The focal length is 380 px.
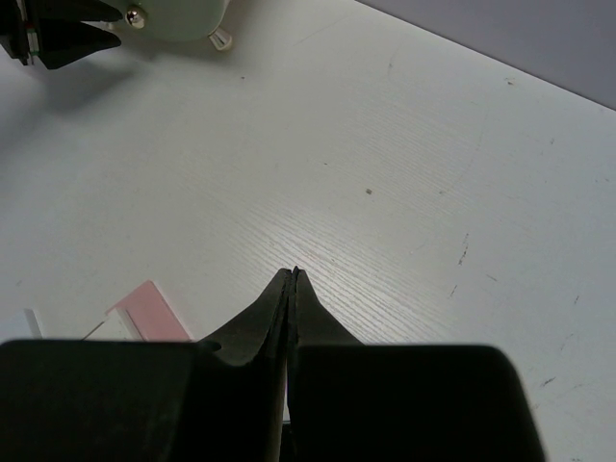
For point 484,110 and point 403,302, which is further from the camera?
point 484,110

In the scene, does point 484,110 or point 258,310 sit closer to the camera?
point 258,310

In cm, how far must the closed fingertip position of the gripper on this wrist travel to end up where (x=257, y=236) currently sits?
24.0

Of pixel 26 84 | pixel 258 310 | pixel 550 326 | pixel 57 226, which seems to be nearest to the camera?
pixel 258 310

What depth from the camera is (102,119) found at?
445 millimetres

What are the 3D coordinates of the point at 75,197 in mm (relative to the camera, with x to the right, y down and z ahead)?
(-259, -43, 415)

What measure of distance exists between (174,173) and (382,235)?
0.770ft

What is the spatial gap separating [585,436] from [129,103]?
56.8 cm

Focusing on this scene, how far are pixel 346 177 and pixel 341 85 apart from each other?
0.118 m

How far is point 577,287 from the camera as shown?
34.4 cm

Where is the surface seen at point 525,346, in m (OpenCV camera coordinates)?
(0.193, 0.098, 0.332)

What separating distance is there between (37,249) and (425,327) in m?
0.408

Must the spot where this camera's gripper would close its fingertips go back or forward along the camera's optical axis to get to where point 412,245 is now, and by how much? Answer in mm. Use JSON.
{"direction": "forward", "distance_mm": 219}

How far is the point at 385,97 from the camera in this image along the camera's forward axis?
423 millimetres

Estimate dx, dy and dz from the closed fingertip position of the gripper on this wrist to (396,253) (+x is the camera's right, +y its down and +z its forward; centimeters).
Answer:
(9.2, 0.0, 21.8)

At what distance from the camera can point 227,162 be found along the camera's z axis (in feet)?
1.356

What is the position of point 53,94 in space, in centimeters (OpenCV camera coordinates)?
(-31.7, -17.6, 46.3)

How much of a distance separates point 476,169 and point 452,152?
1.20 inches

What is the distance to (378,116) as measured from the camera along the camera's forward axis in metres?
0.416

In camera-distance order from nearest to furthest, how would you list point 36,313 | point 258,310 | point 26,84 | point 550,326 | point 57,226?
point 258,310 → point 550,326 → point 36,313 → point 57,226 → point 26,84

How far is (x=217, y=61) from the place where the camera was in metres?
0.458

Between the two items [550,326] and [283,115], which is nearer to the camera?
[550,326]

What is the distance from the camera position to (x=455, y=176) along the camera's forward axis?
0.387 m

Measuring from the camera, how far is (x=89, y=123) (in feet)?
1.460

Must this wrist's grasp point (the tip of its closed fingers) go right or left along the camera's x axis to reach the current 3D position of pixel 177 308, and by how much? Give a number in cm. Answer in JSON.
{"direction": "left", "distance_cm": 12.2}

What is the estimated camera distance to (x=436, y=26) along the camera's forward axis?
43.7 cm
